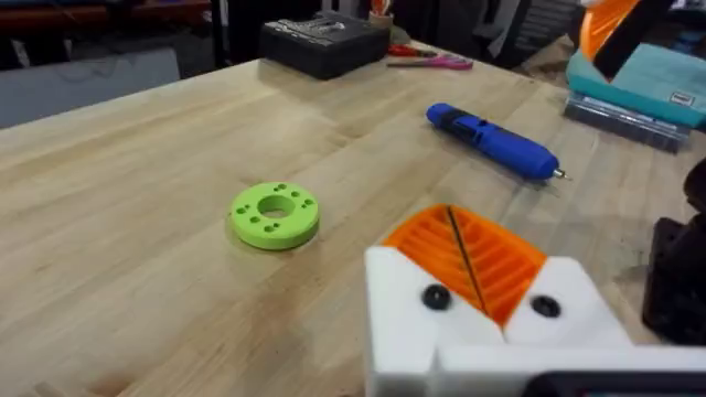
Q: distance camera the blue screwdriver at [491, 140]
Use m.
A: 0.550 metres
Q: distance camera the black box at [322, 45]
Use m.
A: 0.700 metres
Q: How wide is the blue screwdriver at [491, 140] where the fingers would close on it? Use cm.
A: 4.3 centimetres
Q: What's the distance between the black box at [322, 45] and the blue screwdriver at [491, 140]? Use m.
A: 0.341 metres
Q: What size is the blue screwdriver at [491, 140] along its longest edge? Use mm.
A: 212 millimetres
